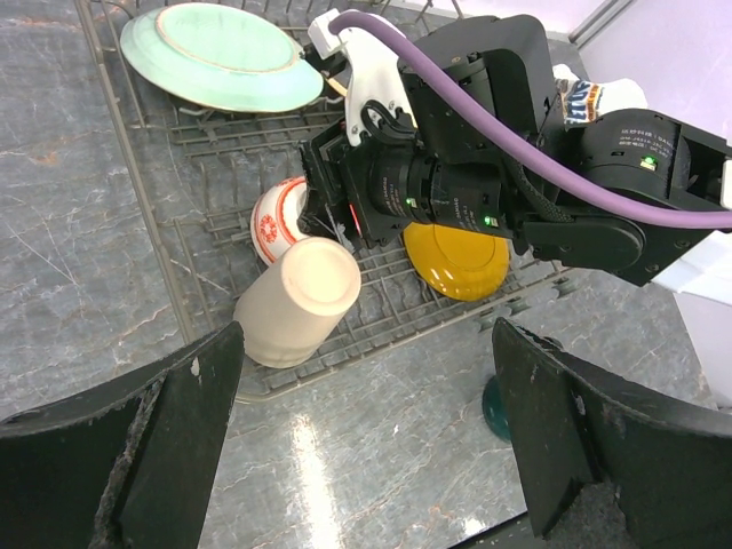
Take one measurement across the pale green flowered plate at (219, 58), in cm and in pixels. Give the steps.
Real size ~ 19.7 cm
Edges: (120, 35), (322, 80)
Apparent size = sqrt((322 - 120)**2 + (80 - 35)**2) = 207 px
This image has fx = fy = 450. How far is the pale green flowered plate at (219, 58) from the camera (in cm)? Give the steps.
Depth = focal length * real size / apparent size = 450 * 19.7 / 207 = 42.8 cm
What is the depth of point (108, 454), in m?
0.07
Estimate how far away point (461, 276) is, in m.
0.52
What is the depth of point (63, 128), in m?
0.42
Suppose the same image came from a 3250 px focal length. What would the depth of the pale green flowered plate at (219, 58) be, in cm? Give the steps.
Depth = focal length * real size / apparent size = 3250 * 19.7 / 207 = 309.3 cm
